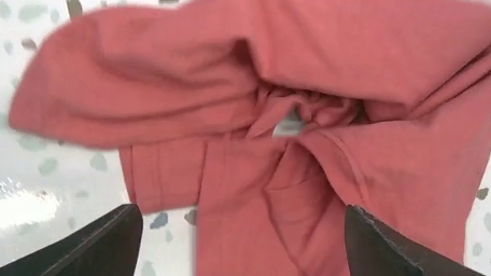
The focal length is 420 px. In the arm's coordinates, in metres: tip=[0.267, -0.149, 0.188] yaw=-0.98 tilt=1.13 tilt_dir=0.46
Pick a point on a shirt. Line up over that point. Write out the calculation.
Shirt: pixel (279, 98)
Going straight down, the gripper lands at: (180, 240)
Error right in the picture ≈ 0.069 m
Error up in the picture ≈ 0.112 m
Picture right, in the arm's axes = (cos(yaw), sin(yaw)) = (cos(-0.98), sin(-0.98)) = (0.557, -0.830)
Picture up, in the arm's axes = (-sin(yaw), cos(yaw)) = (0.830, 0.557)
Move = error right × picture right + error up × picture up = 0.069 × (0.557, -0.830) + 0.112 × (0.830, 0.557) = (0.131, 0.005) m
Target = tip + move = (0.267, -0.149) + (0.131, 0.005) = (0.398, -0.144) m
Distance to move = √(0.131² + 0.005²) = 0.131 m
Lined up to begin with (within 0.02 m)? 0.131 ≥ 0.02, so no
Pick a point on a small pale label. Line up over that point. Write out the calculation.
Small pale label: pixel (288, 125)
Going straight down, the gripper lands at: (180, 240)
Error right in the picture ≈ 0.085 m
Error up in the picture ≈ 0.097 m
Picture right, in the arm's axes = (cos(yaw), sin(yaw)) = (cos(-0.98), sin(-0.98)) = (0.557, -0.830)
Picture up, in the arm's axes = (-sin(yaw), cos(yaw)) = (0.830, 0.557)
Move = error right × picture right + error up × picture up = 0.085 × (0.557, -0.830) + 0.097 × (0.830, 0.557) = (0.128, -0.017) m
Target = tip + move = (0.267, -0.149) + (0.128, -0.017) = (0.395, -0.166) m
Distance to move = √(0.128² + (-0.017)²) = 0.129 m
Lined up to begin with (within 0.02 m)? 0.129 ≥ 0.02, so no
